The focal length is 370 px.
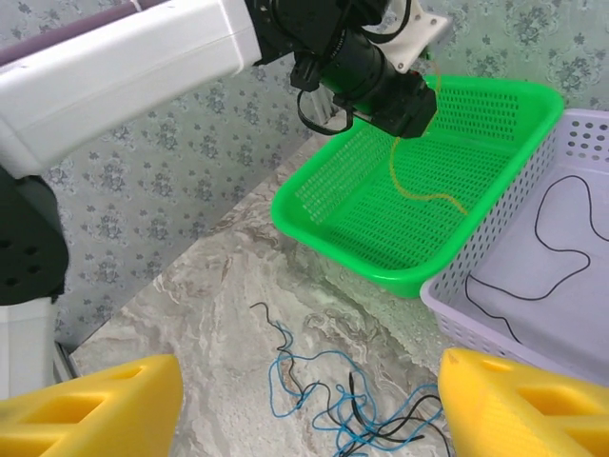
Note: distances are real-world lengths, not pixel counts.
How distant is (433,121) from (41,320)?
612 mm

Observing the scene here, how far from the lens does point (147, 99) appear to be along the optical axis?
0.24 meters

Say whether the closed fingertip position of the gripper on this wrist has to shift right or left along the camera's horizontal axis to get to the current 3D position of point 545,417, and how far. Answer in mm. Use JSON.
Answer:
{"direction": "right", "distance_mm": 38}

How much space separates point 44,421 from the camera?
0.07 m

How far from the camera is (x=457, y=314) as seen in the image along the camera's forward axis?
0.34 m

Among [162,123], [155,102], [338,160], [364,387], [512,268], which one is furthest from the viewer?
[162,123]

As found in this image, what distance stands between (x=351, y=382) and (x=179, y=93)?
1.099 feet

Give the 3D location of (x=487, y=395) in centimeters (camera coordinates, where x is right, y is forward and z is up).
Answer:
(3.5, 7.1, -3.2)

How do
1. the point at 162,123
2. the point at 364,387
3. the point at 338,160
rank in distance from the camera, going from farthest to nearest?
the point at 162,123 > the point at 338,160 > the point at 364,387

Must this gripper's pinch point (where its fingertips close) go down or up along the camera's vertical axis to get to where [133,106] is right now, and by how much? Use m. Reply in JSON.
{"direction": "up", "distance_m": 0.116}

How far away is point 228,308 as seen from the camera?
54.8 centimetres

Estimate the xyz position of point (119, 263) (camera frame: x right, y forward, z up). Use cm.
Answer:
(-33.8, 67.1, -6.2)

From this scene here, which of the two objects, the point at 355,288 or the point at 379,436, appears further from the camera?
the point at 355,288

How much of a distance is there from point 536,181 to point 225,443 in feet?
1.65

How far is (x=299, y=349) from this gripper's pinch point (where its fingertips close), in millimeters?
388

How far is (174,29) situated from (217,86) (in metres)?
0.48

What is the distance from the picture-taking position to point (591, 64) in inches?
18.53

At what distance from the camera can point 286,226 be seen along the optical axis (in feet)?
1.58

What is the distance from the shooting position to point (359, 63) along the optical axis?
32.4 centimetres

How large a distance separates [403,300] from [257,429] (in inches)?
8.96

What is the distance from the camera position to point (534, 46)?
500 millimetres

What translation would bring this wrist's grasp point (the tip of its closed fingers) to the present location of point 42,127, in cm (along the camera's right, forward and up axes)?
(-15.7, 12.4, 9.6)

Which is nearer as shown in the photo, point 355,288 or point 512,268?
point 512,268

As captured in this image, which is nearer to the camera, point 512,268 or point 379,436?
point 379,436

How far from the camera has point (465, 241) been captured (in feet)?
1.24

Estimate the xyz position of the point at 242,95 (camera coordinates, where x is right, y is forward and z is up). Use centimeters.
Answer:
(-12.5, 72.9, 26.2)

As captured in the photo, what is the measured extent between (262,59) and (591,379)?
0.40 m
